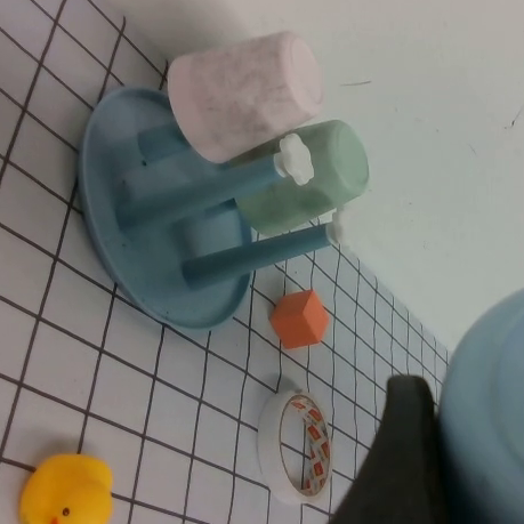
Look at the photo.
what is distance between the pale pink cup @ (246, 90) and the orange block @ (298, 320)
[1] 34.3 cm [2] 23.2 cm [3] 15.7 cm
2
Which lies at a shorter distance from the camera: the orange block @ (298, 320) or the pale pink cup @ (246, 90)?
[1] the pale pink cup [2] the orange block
1
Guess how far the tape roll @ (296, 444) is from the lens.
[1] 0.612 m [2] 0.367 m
1
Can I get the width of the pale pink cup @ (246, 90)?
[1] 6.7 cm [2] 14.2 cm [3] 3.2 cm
1
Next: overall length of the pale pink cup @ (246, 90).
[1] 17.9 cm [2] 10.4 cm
2
